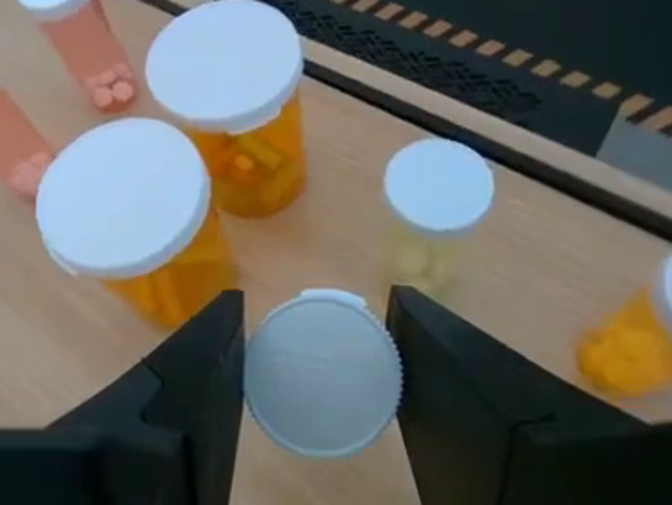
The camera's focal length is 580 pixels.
the white cap at pixel column 323, row 357_width: 24 millimetres
